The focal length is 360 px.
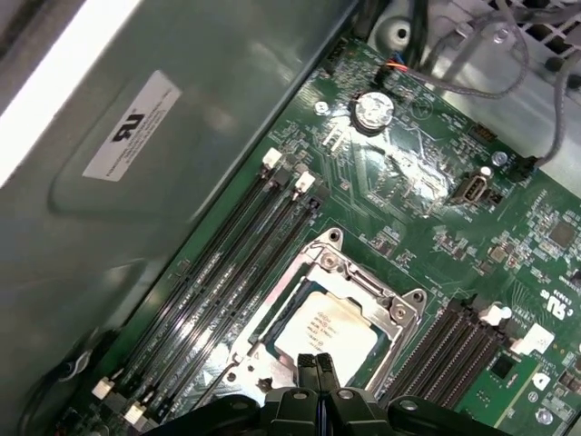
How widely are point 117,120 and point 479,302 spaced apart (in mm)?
174

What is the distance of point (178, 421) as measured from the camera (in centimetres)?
9.0

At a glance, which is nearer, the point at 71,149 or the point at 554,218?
the point at 71,149

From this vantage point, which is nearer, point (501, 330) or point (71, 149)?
point (71, 149)

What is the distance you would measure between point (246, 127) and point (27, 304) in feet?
0.367

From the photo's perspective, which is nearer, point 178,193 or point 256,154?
point 178,193

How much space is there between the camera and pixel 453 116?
19.6 centimetres

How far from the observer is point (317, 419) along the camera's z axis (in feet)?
0.315

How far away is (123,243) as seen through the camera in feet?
0.431

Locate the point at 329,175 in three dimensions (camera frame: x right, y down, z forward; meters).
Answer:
(0.022, -0.026, 0.196)

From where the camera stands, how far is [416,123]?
0.196 m

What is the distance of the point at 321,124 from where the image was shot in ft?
0.644

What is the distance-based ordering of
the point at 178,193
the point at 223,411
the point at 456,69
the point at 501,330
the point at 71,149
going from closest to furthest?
the point at 71,149, the point at 223,411, the point at 178,193, the point at 501,330, the point at 456,69

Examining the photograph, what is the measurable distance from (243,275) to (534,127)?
0.617ft

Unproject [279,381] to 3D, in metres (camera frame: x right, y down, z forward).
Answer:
(-0.005, 0.084, 0.189)

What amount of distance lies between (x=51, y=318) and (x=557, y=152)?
0.850 ft

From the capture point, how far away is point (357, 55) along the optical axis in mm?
197

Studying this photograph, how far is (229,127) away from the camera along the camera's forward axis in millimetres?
149

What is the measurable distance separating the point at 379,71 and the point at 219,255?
0.421ft

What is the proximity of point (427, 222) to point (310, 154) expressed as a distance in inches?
2.87

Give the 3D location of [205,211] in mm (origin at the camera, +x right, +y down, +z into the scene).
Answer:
(-45, -6, 195)

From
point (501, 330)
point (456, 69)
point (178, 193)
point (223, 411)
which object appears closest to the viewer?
point (223, 411)

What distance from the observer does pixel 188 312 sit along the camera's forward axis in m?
0.192
